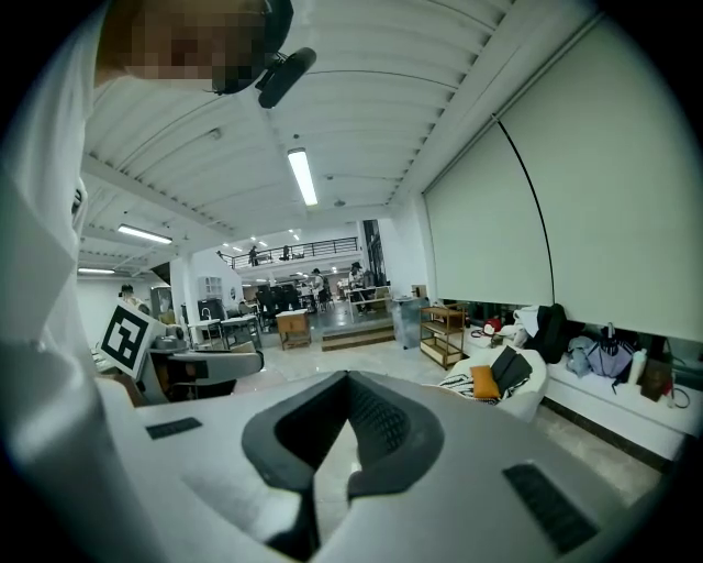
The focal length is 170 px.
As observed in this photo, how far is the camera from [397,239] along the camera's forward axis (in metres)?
3.488

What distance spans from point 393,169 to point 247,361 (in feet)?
9.704

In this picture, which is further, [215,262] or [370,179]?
[215,262]

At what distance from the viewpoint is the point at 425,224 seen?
252.5 centimetres

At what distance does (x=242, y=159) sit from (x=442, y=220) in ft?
9.110

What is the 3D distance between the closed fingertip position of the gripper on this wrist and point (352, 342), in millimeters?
3024

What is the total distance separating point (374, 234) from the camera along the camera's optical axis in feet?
14.988

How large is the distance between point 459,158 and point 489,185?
0.584 metres

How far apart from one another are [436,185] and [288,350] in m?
3.893

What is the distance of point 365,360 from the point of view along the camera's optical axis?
2346 millimetres

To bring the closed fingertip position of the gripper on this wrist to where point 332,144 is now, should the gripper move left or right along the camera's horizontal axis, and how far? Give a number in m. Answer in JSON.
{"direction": "left", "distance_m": 0.230}

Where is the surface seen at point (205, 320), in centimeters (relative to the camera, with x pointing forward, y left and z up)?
(314.4, 346.5, -82.1)

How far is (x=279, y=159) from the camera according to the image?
65.85 inches

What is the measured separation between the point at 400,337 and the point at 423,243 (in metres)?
1.582

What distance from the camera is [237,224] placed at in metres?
3.065

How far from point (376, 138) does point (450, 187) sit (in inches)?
45.20

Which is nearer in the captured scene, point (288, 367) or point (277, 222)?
point (288, 367)

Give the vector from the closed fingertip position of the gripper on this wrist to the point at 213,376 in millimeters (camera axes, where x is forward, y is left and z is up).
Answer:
(35, 150, -50)

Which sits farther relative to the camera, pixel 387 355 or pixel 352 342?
pixel 352 342

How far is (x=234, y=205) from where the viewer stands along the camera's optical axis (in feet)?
7.708

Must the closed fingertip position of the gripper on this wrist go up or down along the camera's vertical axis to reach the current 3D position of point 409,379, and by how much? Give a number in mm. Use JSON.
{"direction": "down", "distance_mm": 998}

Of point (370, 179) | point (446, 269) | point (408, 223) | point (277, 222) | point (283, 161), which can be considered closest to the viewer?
point (283, 161)

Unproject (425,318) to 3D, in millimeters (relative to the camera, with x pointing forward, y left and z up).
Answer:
(2455, -1152, -510)

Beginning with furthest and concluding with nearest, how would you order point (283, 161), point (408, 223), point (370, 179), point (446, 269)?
point (408, 223) > point (370, 179) > point (446, 269) > point (283, 161)

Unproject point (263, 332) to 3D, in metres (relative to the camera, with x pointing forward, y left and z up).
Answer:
(3.623, 2.133, -1.119)

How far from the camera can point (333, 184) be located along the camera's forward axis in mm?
2475

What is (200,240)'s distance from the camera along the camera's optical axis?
2827mm
